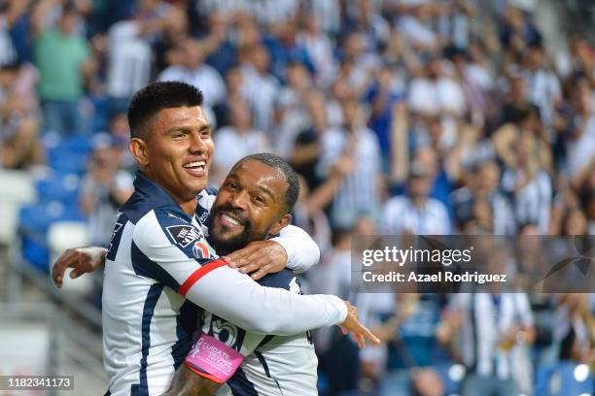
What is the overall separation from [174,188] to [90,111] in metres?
11.4

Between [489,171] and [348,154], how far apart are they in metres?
1.30

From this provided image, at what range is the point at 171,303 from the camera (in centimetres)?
577

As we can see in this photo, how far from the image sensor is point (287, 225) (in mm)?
6410

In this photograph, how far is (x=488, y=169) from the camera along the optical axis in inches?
687

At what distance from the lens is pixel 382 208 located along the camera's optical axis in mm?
16781

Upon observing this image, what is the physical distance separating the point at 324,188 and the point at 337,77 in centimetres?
328

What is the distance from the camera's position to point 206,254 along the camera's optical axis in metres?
5.59

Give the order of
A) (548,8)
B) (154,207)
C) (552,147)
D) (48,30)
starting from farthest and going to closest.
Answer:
(548,8), (552,147), (48,30), (154,207)

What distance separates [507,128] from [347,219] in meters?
4.19

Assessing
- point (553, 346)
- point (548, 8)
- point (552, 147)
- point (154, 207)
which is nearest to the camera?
point (154, 207)

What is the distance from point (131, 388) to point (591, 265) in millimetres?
6489

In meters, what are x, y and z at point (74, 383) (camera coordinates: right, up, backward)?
(-1.28, -1.06, -11.23)

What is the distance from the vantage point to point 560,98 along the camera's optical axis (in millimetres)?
21812

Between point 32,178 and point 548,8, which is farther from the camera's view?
point 548,8

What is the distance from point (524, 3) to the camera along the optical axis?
24.7m

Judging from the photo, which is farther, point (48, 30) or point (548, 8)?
point (548, 8)

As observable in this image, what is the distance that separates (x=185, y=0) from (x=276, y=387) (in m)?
13.9

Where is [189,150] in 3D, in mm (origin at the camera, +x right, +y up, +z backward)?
(-330, 143, -5973)

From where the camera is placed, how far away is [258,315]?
17.9 ft

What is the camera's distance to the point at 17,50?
55.3ft

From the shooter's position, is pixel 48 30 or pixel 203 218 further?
pixel 48 30

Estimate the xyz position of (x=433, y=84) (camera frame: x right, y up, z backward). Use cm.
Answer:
(143, 120, -2075)
